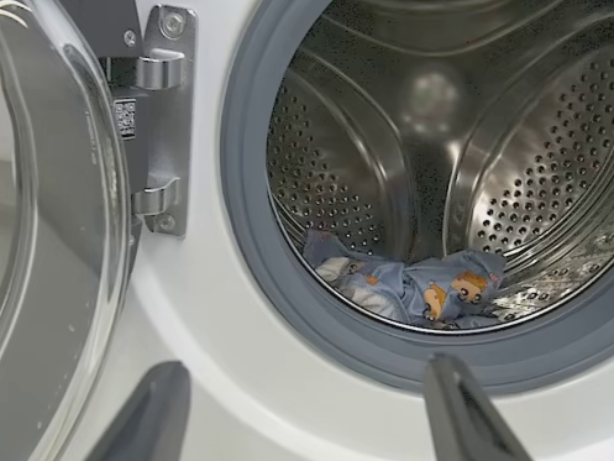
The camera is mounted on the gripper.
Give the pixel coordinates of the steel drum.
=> [473, 122]
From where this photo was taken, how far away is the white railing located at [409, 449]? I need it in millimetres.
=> I'd need a view that shows the white railing, and this one doesn't.
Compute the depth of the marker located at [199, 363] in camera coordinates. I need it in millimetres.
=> This photo doesn't show any marker.
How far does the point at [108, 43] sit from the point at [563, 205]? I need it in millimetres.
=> 468 millimeters.
